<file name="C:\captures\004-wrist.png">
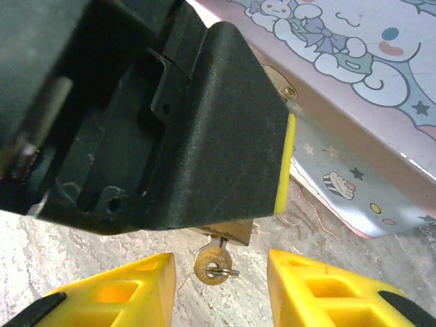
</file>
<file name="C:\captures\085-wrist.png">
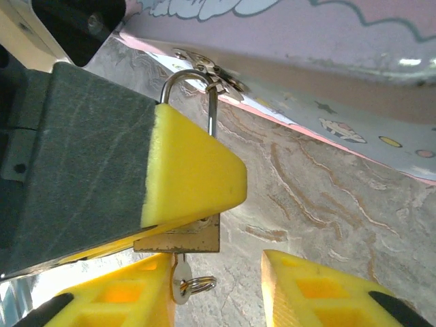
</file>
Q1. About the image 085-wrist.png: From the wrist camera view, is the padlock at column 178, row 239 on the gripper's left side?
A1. yes

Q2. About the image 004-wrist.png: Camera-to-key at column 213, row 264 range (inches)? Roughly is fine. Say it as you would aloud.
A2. four inches

